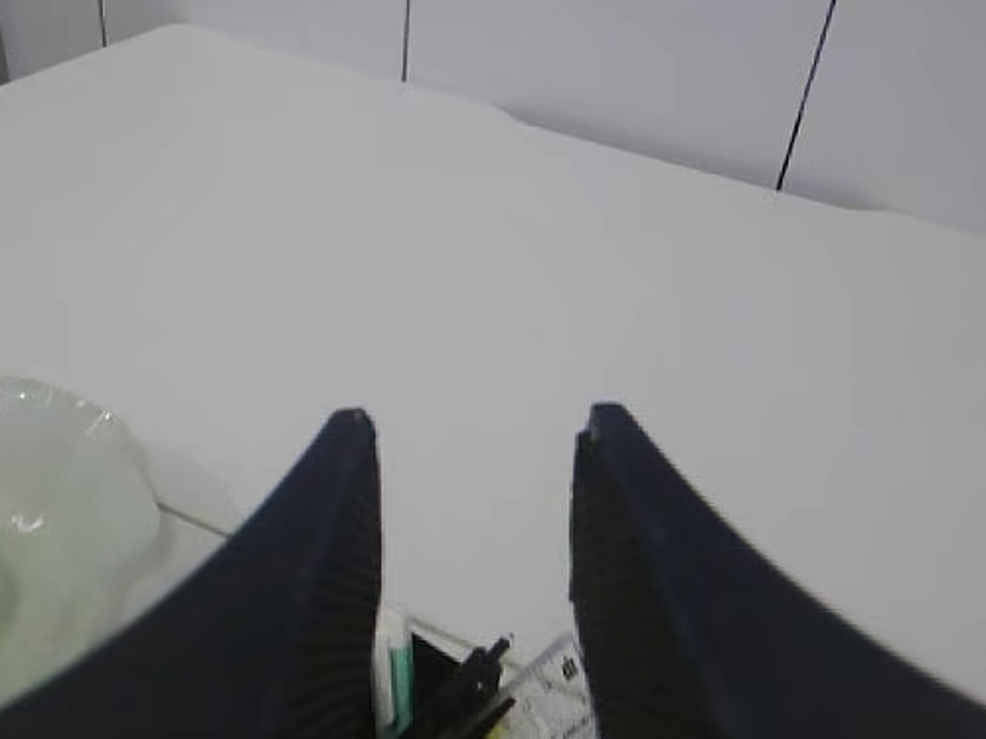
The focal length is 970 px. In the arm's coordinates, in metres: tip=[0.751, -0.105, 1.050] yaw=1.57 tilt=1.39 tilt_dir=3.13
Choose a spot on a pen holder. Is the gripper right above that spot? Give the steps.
Pen holder: pixel (483, 694)
Where the gripper would land: below the picture
Gap right in the picture ≈ 0.026 m
Gap up in the picture ≈ 0.089 m
Picture right, in the arm's axes = (cos(yaw), sin(yaw)) = (cos(1.57), sin(1.57)) = (0.001, 1.000)
Picture up, in the arm's axes = (-sin(yaw), cos(yaw)) = (-1.000, 0.001)
Move = gap right * picture right + gap up * picture up = 0.026 * (0.001, 1.000) + 0.089 * (-1.000, 0.001) = (-0.089, 0.026) m
Goal = tip + move = (0.751, -0.105) + (-0.089, 0.026) = (0.662, -0.079) m
Distance to move = sqrt((-0.089)^2 + 0.026^2) = 0.093 m
Lined up (within 0.02 m)? 0.093 >= 0.02, so no
